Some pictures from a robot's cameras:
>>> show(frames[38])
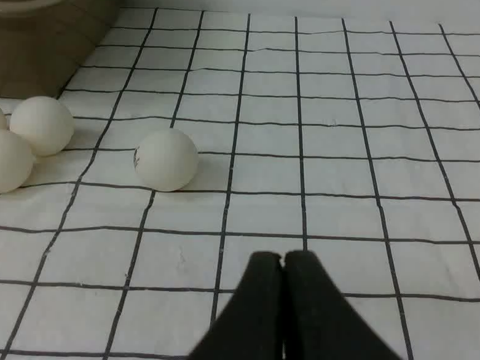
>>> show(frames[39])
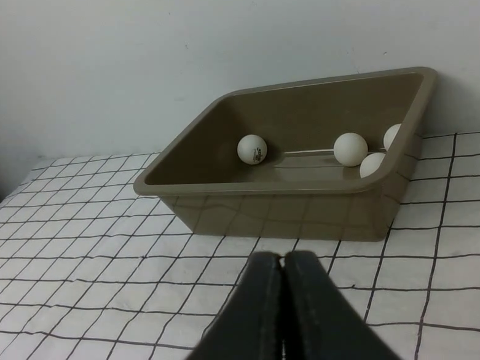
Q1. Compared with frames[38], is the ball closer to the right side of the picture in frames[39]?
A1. Yes

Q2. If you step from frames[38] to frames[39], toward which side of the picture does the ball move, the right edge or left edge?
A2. Right edge

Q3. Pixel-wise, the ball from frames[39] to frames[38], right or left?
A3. Left

